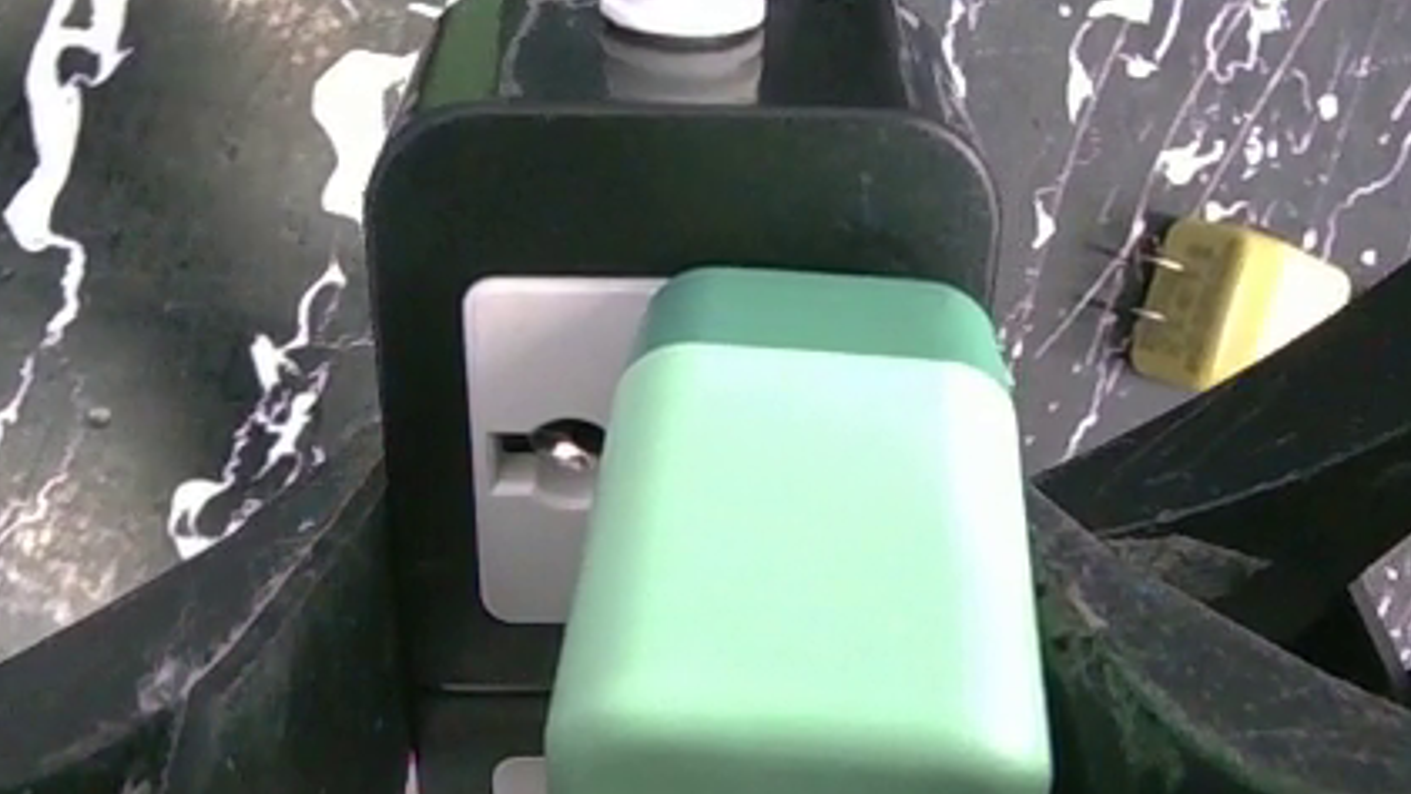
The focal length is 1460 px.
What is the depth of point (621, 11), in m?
0.117
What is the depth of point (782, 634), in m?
0.089
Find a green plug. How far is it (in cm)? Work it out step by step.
Pixel: (802, 752)
Opposite edges: (561, 666), (1037, 666)
Size in the image = 1037 − 561 = 476 px
Real size ≈ 2.9 cm
Distance = focal length × real size ÷ size in the image = 1460 × 2.9 ÷ 476 = 8.9 cm
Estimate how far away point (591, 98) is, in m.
0.110
